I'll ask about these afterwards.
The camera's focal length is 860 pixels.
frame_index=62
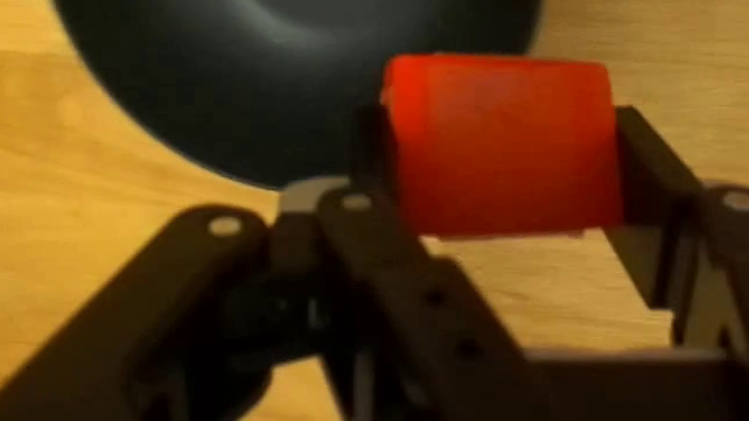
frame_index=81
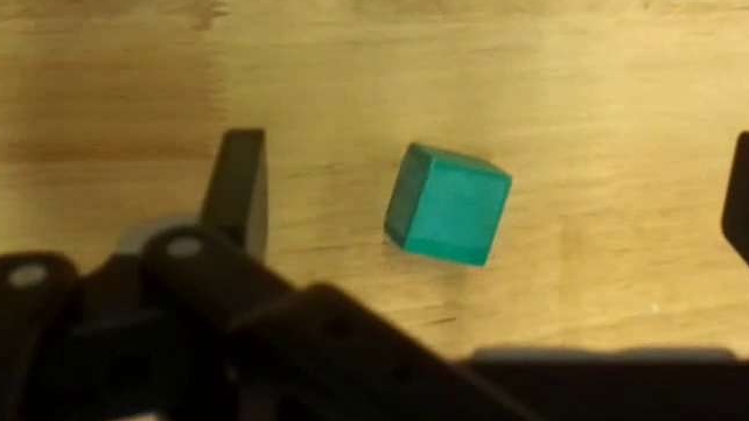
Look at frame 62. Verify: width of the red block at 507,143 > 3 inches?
No
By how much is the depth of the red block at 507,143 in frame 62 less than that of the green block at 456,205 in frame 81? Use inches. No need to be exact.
6 inches
